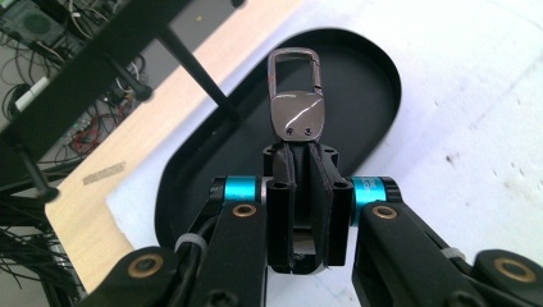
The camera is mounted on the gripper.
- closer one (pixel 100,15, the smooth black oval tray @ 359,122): The smooth black oval tray @ 359,122
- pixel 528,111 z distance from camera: 26.0 centimeters
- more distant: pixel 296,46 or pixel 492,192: Pixel 296,46
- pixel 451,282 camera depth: 4.9 centimeters
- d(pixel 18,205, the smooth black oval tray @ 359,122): 123.2 centimeters
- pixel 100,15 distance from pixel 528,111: 157.7 centimeters
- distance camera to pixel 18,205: 98.5 centimeters
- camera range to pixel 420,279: 4.9 centimeters
